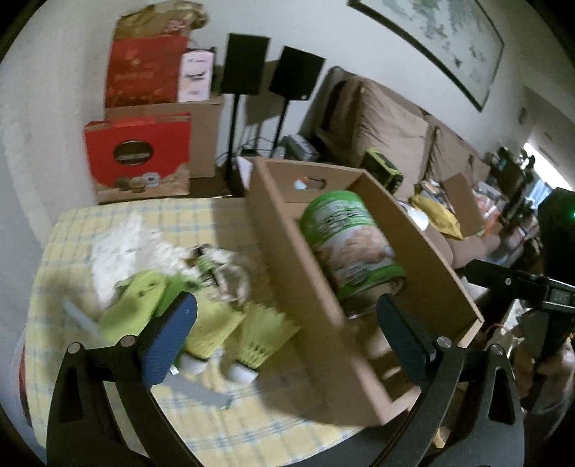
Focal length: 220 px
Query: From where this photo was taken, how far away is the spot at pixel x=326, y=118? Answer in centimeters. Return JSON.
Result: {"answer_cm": 101.2}
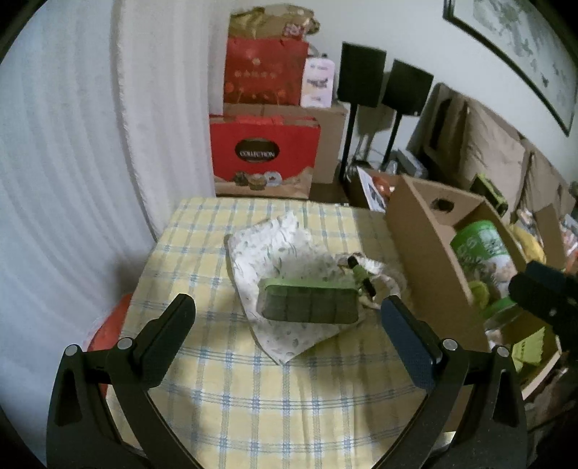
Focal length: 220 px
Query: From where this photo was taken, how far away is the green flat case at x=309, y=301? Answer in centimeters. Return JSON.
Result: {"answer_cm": 22.8}
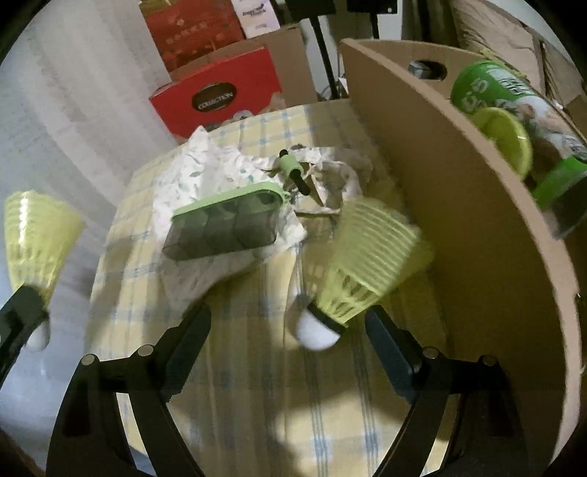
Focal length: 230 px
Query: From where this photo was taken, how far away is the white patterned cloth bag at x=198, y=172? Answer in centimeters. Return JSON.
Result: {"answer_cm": 21.0}
